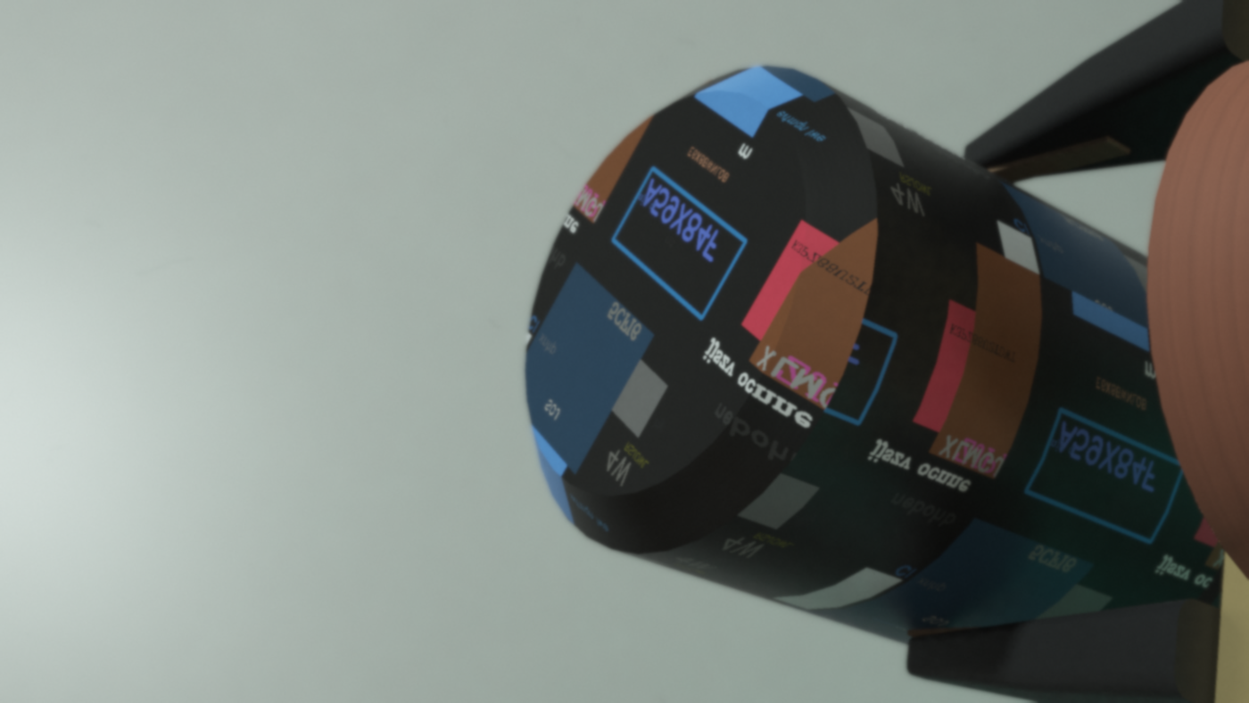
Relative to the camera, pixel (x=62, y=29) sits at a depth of 47.1 inches.
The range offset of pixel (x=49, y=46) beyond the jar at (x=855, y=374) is 37.6 inches.
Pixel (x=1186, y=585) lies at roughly 11.0 inches from the camera.
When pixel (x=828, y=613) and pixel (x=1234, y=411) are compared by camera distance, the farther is pixel (x=828, y=613).
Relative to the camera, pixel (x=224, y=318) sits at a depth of 44.4 inches.
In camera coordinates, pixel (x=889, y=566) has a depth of 10.1 inches.
